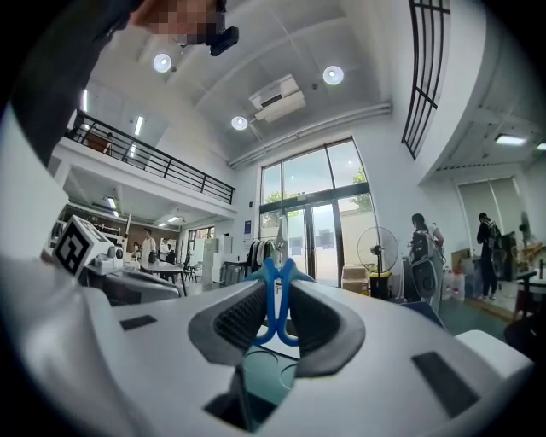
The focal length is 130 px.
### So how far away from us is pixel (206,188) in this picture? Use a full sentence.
The estimated depth of pixel (206,188) from the camera is 4.305 meters.

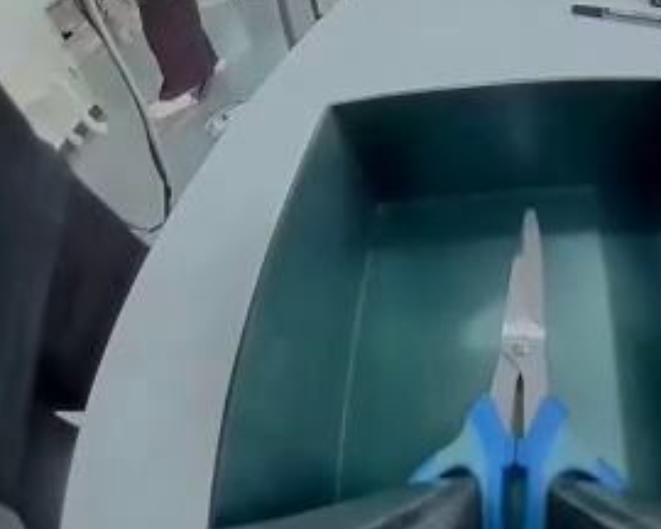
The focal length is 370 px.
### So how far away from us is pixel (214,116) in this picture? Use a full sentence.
The estimated depth of pixel (214,116) from the camera is 1.871 meters.

